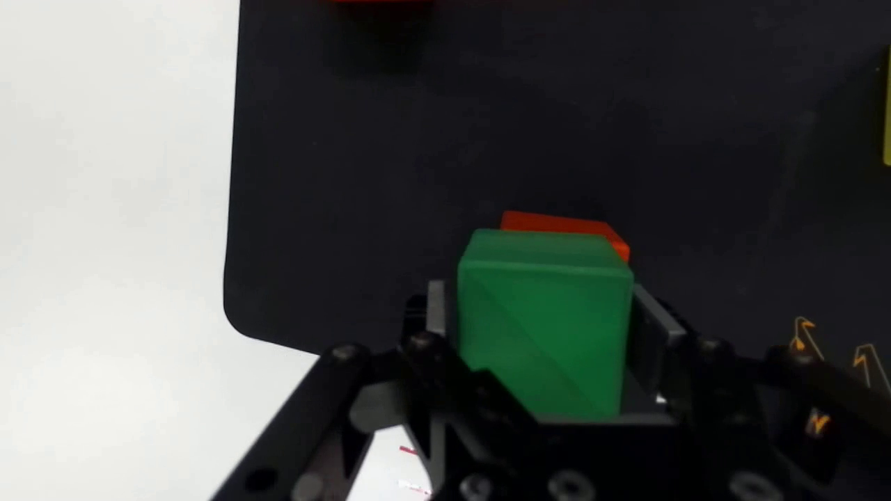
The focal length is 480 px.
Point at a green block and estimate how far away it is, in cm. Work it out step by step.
Location: (546, 282)
Endpoints: (459, 318), (626, 329)
Size in pixels = √((626 − 459)² + (329 − 318)²) = 167 px
Physical size ≈ 4.9 cm
Distance = focal length × physical size / size in pixels = 480 × 4.9 / 167 = 14.1 cm
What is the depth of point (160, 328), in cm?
29.2
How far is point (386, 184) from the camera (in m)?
0.24
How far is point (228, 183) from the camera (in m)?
0.26
